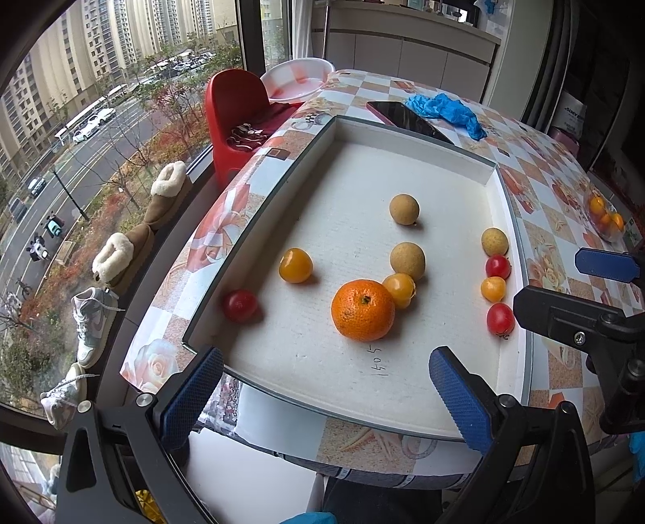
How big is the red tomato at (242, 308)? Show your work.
True span: about 2.1 cm
Endpoints: (227, 294), (251, 317)
Apparent span = sqrt((251 - 227)^2 + (317 - 294)^2) = 33 px
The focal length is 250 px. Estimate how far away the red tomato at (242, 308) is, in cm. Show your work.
Distance from the camera = focal length * true span / apparent span = 250 * 2.1 / 33 = 15.9 cm
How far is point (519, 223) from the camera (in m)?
0.224
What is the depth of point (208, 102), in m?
0.612
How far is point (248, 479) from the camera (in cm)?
51.6
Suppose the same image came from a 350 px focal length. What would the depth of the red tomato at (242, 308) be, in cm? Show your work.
Distance from the camera = focal length * true span / apparent span = 350 * 2.1 / 33 = 22.3 cm
